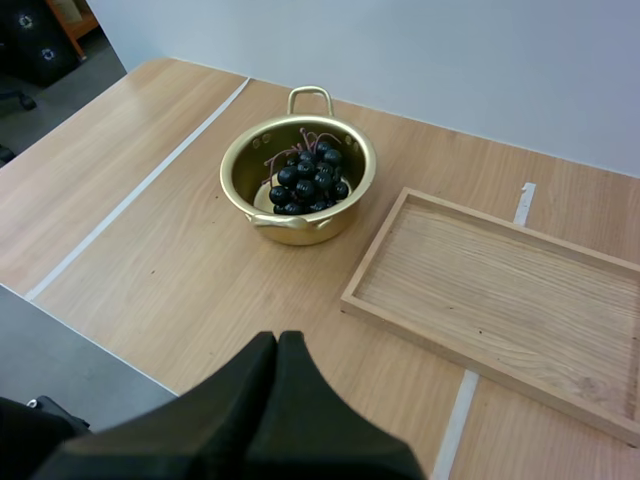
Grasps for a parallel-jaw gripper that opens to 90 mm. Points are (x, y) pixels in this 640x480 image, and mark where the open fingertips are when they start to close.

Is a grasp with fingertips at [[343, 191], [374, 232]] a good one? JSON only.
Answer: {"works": true}

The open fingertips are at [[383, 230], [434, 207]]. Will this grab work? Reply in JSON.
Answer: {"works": false, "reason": "misses"}

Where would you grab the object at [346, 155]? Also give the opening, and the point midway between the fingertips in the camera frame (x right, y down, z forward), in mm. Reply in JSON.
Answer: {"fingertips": [[332, 166], [377, 147]], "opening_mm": 61, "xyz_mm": [36, -102, 452]}

